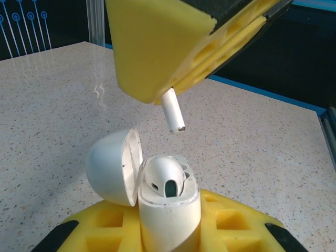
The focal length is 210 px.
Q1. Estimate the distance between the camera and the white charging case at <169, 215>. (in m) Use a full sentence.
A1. The white charging case at <169, 215> appears at a camera distance of 0.058 m.

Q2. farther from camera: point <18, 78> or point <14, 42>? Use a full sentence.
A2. Depth comparison of point <18, 78> and point <14, 42>: the farther is point <14, 42>.

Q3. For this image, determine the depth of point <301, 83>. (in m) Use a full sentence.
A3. The camera sees point <301, 83> at a depth of 0.516 m.

